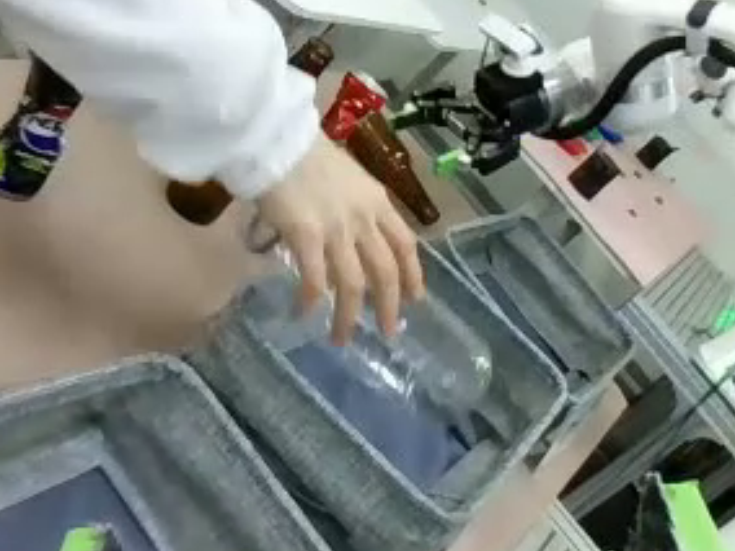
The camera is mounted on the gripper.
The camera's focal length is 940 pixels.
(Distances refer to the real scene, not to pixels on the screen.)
Give me the direct distance from point [120, 464] to point [53, 94]. Round it. Don't use digits.
twenty-five centimetres
what's the real distance point [298, 151] to point [322, 272]
Round it. Don't use digits.
eight centimetres
What's the depth of point [53, 94] in this frame? Round it. Don't use digits.
sixty-one centimetres
How far back from the lens is point [301, 159]? Round it. Don't use digits.
sixty centimetres
Taking depth into account, what's the distance between point [231, 438] and point [117, 347]? Round it. Don't use digits.
fifteen centimetres
Between point [117, 347] and point [120, 464], what's closest to the camera?
point [120, 464]
What depth does the camera see point [322, 272] at? Round it. Don't use digits.
sixty centimetres
How much distance separates the camera from point [298, 151]? Round it. Don't use digits.
fifty-nine centimetres
